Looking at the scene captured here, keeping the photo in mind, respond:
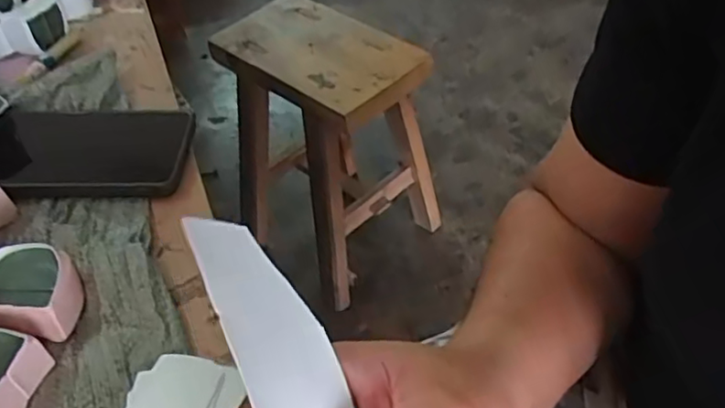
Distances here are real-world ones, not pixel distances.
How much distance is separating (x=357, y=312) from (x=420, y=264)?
177mm

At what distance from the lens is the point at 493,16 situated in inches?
68.69

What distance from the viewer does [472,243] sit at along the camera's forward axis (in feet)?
4.164

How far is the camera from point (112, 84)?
0.485m

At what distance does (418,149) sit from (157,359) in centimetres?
89.5

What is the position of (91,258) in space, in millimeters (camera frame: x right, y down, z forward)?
(-153, 31, 358)

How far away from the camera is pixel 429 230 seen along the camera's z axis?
1294 mm

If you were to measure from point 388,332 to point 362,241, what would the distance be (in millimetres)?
219

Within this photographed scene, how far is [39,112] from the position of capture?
46.5cm

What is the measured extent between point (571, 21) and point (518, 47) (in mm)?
209

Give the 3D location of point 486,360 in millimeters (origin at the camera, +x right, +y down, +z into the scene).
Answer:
(46, 58, 232)

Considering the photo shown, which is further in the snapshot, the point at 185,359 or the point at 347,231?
the point at 347,231

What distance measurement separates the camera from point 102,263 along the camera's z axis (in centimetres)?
35.4

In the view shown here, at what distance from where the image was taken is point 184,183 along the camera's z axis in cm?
40.9

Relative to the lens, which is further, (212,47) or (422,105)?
(422,105)

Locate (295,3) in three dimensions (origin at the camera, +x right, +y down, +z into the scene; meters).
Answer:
(-0.115, -0.344, 1.094)

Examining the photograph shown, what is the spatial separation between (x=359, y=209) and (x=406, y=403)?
94.5 cm

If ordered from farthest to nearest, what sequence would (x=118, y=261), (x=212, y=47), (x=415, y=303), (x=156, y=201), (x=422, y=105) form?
(x=422, y=105) > (x=415, y=303) > (x=212, y=47) > (x=156, y=201) > (x=118, y=261)

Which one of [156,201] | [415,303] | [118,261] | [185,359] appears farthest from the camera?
[415,303]

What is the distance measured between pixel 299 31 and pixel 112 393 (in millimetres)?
803

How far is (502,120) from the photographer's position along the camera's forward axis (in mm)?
1492

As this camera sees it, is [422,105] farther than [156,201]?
Yes

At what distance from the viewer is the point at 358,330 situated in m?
1.140
